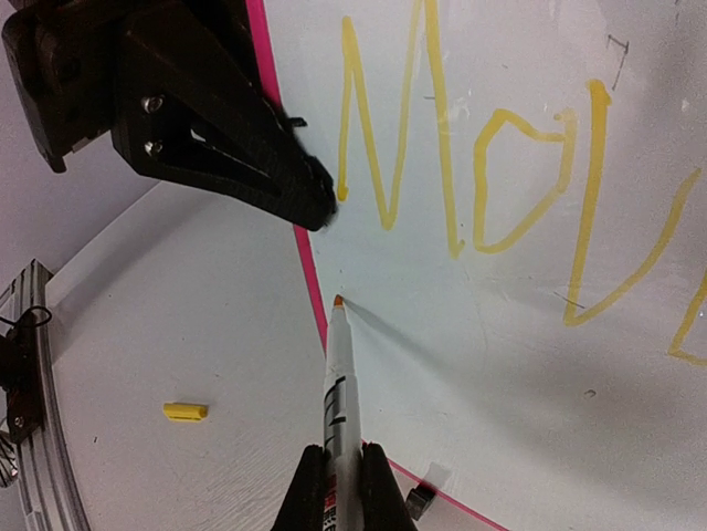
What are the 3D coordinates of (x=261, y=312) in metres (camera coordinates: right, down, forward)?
(-0.077, 0.042, 0.348)

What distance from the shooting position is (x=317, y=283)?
15.1cm

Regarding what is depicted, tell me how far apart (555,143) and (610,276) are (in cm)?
3.0

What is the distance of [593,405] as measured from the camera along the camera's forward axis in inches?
3.39

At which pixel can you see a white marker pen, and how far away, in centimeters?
(339, 398), 10.2 centimeters

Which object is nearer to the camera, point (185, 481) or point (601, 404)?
point (601, 404)

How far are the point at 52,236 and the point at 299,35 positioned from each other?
24.07 inches

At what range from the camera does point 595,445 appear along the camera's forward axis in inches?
3.68

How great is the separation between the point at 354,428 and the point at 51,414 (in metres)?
0.444

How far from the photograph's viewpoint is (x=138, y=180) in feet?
1.748

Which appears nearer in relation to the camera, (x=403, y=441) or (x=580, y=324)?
(x=580, y=324)

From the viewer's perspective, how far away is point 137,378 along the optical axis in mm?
339

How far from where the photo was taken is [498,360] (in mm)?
104

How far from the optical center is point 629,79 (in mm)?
45

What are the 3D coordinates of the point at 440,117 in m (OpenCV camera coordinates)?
(0.019, -0.030, 0.072)

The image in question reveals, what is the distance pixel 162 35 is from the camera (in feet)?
0.264

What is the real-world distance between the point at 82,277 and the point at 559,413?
0.576m

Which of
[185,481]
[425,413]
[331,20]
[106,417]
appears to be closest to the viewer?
[331,20]
